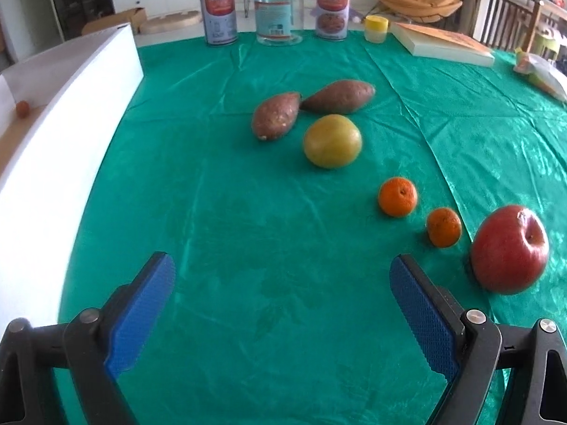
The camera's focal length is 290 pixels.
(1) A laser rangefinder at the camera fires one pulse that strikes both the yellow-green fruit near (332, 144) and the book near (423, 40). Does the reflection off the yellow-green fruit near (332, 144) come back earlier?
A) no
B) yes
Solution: B) yes
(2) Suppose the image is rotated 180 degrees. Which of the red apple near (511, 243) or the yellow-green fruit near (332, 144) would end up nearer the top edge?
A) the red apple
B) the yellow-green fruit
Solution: A) the red apple
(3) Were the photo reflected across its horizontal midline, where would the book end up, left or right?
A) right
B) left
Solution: A) right
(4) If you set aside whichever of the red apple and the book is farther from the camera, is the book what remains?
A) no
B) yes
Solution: A) no
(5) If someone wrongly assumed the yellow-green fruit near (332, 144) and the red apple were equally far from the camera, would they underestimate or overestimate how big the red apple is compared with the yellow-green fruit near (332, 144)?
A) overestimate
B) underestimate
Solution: A) overestimate
